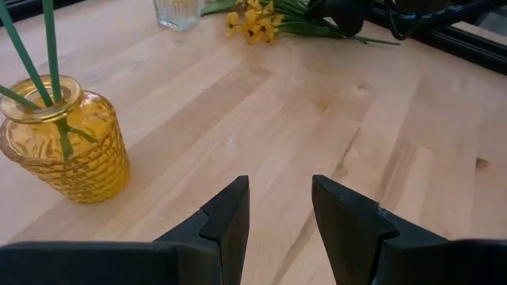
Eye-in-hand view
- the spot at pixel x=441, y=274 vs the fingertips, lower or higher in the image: lower
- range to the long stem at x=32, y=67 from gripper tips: 17.5 centimetres
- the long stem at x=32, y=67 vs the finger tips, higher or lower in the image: higher
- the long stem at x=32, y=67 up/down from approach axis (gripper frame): up 4.6 centimetres
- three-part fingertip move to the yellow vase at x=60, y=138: left 14.0 centimetres; up 0.2 centimetres; forward 6.3 centimetres
